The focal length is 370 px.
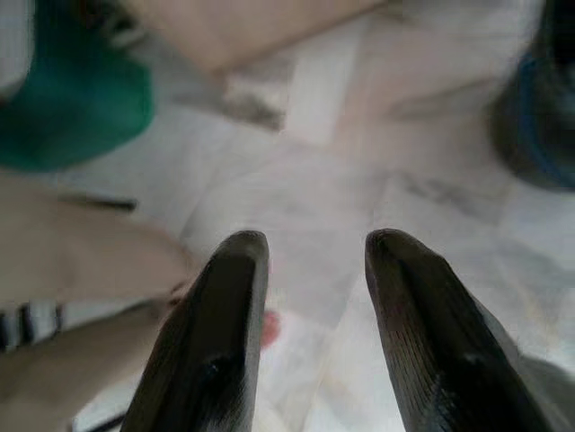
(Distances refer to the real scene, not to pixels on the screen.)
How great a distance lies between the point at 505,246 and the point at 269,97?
1.714ft

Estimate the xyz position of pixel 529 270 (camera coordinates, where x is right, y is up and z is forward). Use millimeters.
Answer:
(389, -81, 599)

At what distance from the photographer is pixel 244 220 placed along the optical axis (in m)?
0.753

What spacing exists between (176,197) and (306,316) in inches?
15.06

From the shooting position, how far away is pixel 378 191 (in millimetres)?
676

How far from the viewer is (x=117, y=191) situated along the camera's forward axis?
836 mm

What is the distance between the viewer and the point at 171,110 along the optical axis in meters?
0.823

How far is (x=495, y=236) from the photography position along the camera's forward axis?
2.031ft

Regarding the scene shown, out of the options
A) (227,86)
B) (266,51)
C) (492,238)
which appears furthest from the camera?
(227,86)

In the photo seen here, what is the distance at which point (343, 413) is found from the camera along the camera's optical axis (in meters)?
0.645

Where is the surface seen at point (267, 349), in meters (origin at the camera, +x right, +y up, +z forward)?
(-0.047, -0.242, 0.691)

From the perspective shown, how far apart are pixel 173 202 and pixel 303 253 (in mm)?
317

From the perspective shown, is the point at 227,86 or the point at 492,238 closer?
the point at 492,238

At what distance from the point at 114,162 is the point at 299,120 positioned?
447 mm

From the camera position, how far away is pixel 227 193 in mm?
773

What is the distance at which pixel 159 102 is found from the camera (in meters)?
0.834

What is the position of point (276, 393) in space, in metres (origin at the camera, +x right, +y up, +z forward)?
(-0.030, -0.319, 0.678)

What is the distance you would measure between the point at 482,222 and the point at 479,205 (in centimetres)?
3.1

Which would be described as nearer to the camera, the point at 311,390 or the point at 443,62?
the point at 311,390

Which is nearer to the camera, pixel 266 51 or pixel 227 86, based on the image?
pixel 266 51

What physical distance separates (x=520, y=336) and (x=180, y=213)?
2.225ft

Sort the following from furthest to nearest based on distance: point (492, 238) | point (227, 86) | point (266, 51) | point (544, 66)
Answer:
point (227, 86) > point (266, 51) > point (492, 238) > point (544, 66)

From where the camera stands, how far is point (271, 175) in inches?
29.27
